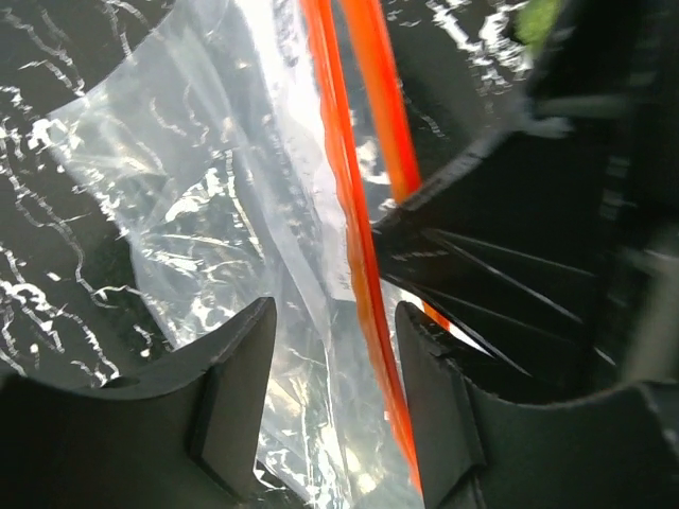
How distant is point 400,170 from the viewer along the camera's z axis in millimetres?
118

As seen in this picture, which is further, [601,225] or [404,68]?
[404,68]

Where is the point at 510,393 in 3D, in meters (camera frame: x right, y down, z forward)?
(0.030, 0.024, 0.072)

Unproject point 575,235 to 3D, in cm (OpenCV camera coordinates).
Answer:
(4.7, -0.4, 8.2)

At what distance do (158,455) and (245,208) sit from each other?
0.276 metres

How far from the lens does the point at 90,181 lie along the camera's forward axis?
0.325m

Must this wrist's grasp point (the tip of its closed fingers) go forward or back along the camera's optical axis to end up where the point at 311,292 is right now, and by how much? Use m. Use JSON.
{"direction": "forward", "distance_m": 0.168}

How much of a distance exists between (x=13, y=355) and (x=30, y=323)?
0.029 m

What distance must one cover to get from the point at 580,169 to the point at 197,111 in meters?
0.310

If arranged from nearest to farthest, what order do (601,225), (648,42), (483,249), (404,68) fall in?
(648,42)
(601,225)
(483,249)
(404,68)

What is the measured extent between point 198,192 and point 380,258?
0.753 ft

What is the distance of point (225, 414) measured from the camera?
0.084m

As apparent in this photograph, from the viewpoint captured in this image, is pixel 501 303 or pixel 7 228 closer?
pixel 501 303

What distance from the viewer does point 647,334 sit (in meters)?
0.063

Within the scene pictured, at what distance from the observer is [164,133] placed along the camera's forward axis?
1.061 feet

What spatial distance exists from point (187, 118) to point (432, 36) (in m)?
0.201

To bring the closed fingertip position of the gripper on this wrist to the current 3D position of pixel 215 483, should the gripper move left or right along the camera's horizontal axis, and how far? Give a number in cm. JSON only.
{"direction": "left", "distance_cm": 2.3}

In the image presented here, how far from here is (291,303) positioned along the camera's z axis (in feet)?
1.045

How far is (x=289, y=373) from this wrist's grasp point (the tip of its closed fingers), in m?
0.188

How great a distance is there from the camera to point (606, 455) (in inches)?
1.46

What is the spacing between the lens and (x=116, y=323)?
32.4cm

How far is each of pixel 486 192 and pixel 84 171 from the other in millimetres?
337

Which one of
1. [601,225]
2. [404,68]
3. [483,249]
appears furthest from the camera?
[404,68]

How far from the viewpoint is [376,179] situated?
12.49 inches

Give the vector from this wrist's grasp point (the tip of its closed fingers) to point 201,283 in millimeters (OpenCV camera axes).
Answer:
(-107, 0, 173)

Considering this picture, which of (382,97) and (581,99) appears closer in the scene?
(581,99)

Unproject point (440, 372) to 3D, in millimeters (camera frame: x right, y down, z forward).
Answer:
(21, 24, 86)
